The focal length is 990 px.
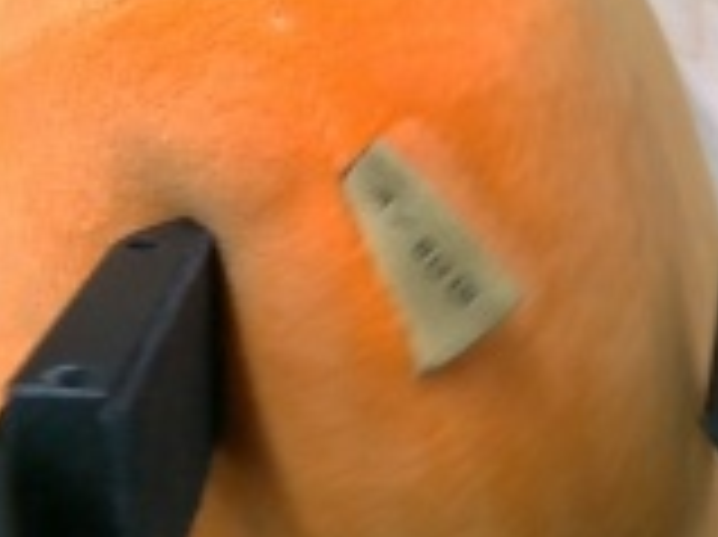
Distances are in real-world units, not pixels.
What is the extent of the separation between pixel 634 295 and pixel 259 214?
3.7 centimetres

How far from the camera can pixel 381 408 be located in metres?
0.10

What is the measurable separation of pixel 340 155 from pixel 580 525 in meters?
0.04

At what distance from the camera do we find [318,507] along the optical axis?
93 mm

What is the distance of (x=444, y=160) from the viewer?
107mm

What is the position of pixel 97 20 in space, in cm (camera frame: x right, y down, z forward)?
(-2.9, -2.8, 10.9)

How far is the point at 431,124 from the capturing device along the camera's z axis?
0.11m

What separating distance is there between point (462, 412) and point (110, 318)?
46mm

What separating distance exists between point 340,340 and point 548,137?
0.04 m

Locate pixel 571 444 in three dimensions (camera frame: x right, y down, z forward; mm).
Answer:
(20, 17, 94)

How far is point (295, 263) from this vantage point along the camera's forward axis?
0.09 metres

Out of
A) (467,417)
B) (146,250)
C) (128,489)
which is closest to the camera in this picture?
(128,489)

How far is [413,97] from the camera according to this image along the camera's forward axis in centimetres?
10.6

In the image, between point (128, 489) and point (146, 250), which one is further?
point (146, 250)

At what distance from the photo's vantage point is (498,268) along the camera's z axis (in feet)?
0.36

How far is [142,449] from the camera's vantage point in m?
0.07

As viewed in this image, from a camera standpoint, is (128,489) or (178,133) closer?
(128,489)

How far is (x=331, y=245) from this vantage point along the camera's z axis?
9.6 centimetres

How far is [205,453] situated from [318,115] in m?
0.04

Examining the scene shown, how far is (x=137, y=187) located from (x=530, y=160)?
0.04 m

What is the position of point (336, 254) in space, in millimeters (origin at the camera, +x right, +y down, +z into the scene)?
(-2, -1, 101)

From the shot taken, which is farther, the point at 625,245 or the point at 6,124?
the point at 6,124

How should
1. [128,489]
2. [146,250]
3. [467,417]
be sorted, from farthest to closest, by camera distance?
[467,417] → [146,250] → [128,489]
